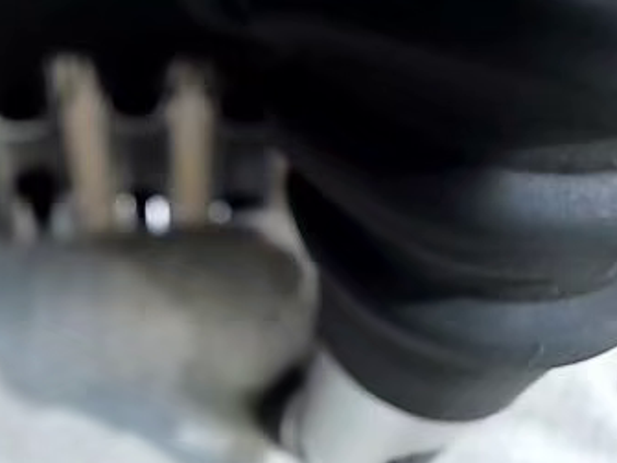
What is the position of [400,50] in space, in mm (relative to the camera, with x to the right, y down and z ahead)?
(8, -17, 61)

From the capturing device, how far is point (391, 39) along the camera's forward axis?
6.1cm

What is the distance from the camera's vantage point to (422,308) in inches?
2.49

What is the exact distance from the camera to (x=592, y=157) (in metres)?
0.061

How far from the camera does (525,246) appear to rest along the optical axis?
0.199 ft

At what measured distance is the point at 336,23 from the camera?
0.210ft

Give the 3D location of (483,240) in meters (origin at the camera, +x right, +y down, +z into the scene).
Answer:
(0.017, 0.001, 0.060)

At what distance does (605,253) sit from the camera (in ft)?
0.204

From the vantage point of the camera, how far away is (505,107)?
2.32 inches

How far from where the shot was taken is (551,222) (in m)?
0.061

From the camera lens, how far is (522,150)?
61 millimetres
